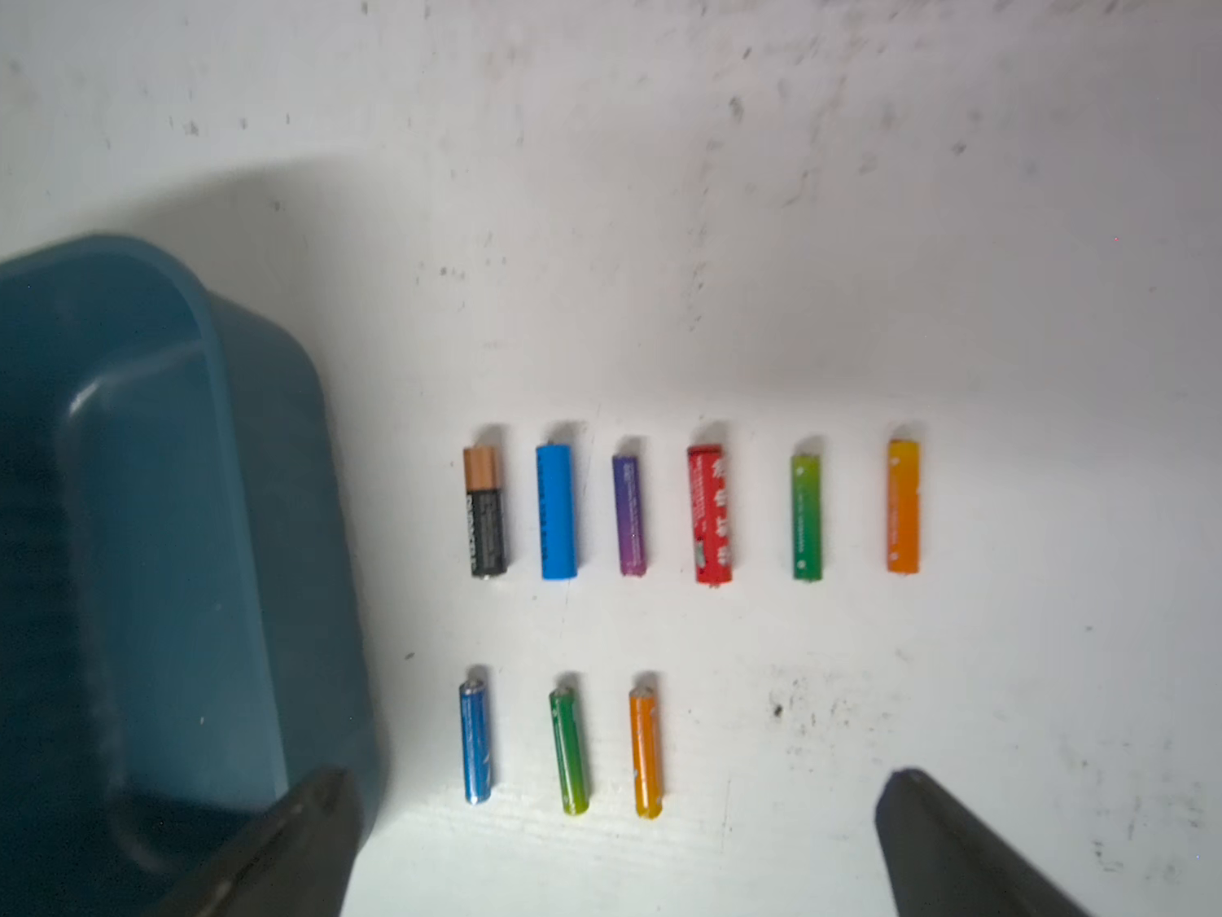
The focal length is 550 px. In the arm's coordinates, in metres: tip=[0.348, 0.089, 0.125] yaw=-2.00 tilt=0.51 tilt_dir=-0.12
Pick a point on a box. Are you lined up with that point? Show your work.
Box: at (33, 551)
Going straight down, the gripper lands at: (655, 637)
Gap right in the picture ≈ -0.268 m
Gap up in the picture ≈ 0.025 m
Picture right, in the arm's axes = (cos(yaw), sin(yaw)) = (cos(-2.00), sin(-2.00)) = (-0.416, -0.909)
Picture up, in the arm's axes = (-sin(yaw), cos(yaw)) = (0.909, -0.416)
Move = gap right × picture right + gap up × picture up = -0.268 × (-0.416, -0.909) + 0.025 × (0.909, -0.416) = (0.134, 0.233) m
Target = tip + move = (0.348, 0.089) + (0.134, 0.233) = (0.482, 0.322) m
Distance to move = √(0.134² + 0.233²) = 0.269 m
Lined up (within 0.02 m)? 0.269 ≥ 0.02, so no
